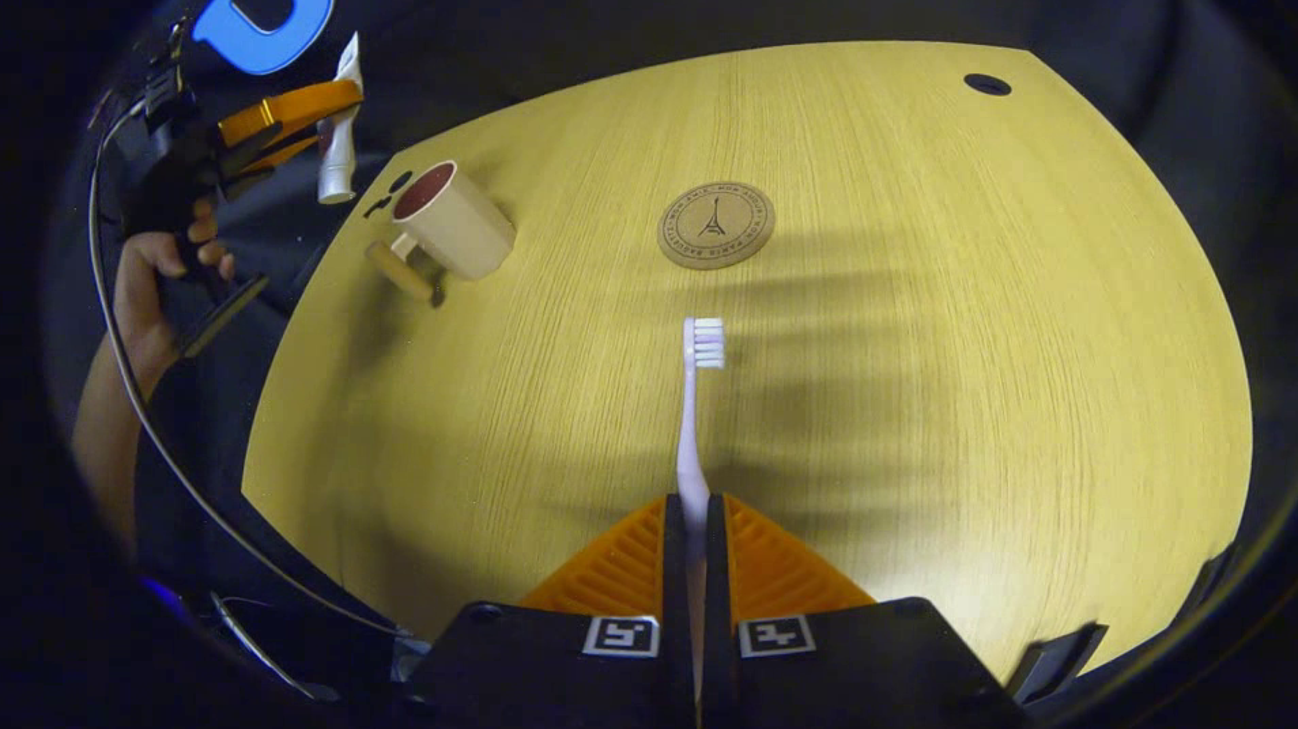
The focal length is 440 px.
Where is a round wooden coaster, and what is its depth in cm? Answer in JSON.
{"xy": [713, 229], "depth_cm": 33.2}
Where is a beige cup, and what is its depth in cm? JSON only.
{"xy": [453, 225], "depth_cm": 33.4}
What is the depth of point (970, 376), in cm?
21.5
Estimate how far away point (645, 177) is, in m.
0.396
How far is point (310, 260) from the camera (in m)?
0.756
